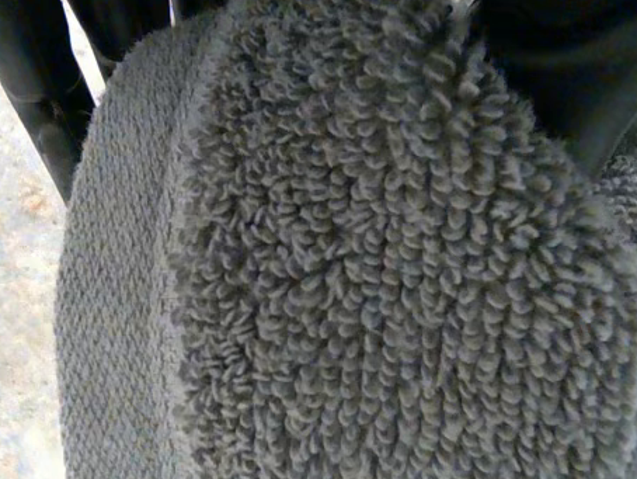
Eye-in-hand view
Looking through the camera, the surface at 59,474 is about 0.638 meters away.
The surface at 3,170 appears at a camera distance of 0.656 meters.
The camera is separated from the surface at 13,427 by 0.628 meters.
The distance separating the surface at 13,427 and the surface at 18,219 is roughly 0.252 meters.
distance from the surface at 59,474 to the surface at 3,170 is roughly 0.378 meters
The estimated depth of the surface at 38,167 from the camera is 0.672 meters.
